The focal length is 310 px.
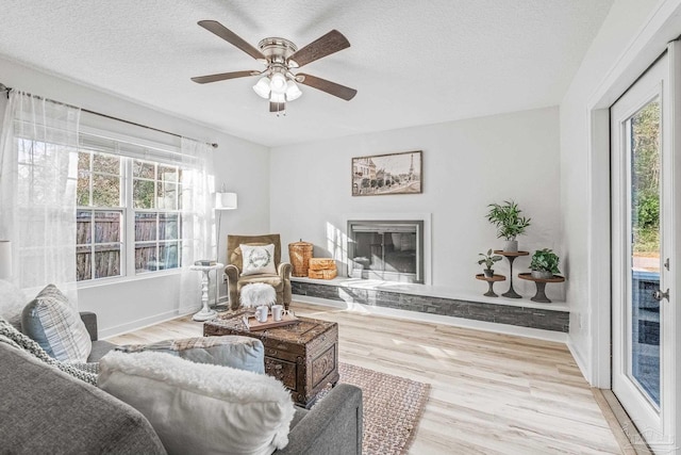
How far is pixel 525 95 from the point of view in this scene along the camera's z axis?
3.22 m

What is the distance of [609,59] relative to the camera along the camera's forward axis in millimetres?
1928

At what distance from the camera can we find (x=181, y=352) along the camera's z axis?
963mm

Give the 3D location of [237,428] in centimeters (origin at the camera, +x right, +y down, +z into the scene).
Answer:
(-23, 44, 69)

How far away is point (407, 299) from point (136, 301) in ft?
10.2

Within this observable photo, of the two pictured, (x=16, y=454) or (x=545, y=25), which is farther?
(x=545, y=25)

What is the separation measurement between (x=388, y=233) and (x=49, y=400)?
4011 mm

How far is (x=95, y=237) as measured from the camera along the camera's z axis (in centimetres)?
322

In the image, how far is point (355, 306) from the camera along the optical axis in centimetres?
421

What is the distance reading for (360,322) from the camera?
12.2 feet

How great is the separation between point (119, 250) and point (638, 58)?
14.6 feet

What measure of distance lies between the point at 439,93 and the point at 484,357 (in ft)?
8.33

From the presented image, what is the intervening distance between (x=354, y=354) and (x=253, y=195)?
320 centimetres

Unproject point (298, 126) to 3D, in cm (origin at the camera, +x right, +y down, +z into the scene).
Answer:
(-57, -137, 423)

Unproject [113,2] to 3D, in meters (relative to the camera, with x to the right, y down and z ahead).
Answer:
(-1.35, -1.33, 1.85)

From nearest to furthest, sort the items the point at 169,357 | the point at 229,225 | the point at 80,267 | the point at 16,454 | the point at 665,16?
the point at 16,454, the point at 169,357, the point at 665,16, the point at 80,267, the point at 229,225

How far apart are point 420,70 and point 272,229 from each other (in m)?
3.60

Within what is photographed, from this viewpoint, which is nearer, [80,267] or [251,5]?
[251,5]

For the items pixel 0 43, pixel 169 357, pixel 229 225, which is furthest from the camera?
pixel 229 225

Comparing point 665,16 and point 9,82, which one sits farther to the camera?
point 9,82

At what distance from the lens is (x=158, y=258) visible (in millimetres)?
3766

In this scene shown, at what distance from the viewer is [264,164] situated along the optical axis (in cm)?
532

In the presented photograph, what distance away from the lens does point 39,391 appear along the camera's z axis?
2.10 feet
